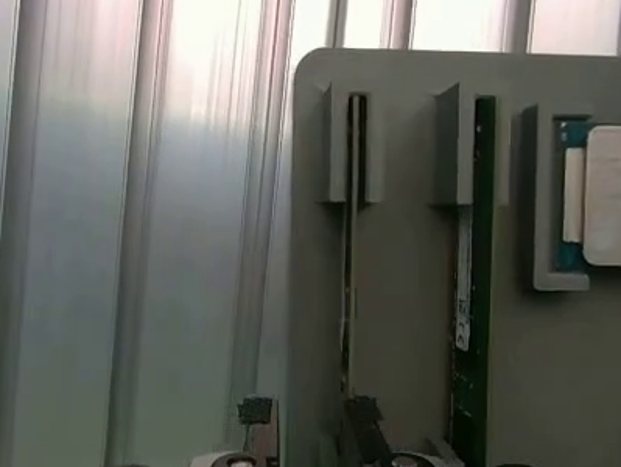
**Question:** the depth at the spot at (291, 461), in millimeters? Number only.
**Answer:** 198

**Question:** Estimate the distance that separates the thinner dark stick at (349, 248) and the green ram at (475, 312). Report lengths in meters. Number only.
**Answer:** 0.041

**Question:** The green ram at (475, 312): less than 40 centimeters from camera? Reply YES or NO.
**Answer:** YES

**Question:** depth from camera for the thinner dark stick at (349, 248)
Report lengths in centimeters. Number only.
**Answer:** 18.5

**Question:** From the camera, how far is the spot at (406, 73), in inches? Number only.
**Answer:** 7.8

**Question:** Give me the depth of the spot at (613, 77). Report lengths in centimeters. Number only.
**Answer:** 20.2

